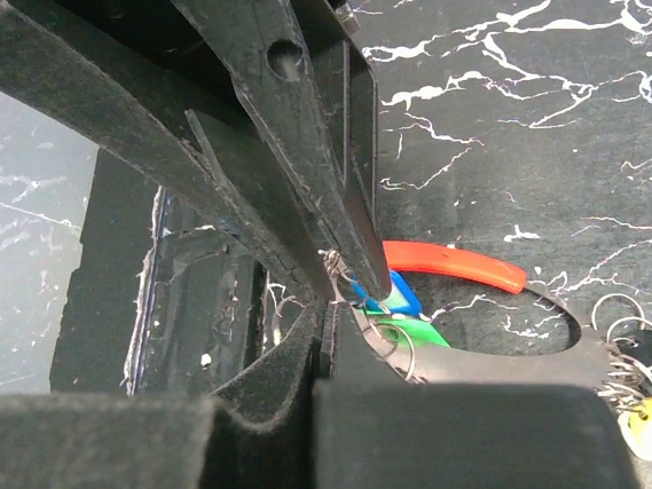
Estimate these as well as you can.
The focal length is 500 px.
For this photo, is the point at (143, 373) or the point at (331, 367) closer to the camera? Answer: the point at (331, 367)
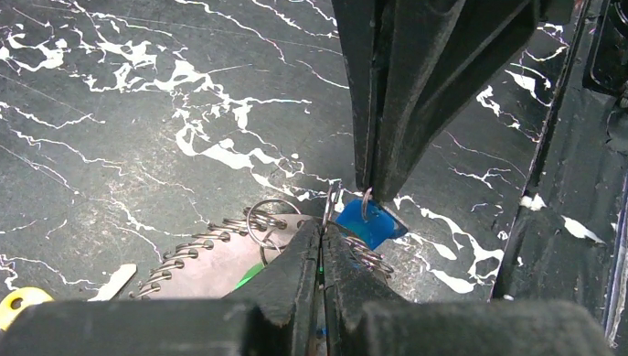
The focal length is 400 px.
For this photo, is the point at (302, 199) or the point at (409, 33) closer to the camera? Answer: the point at (409, 33)
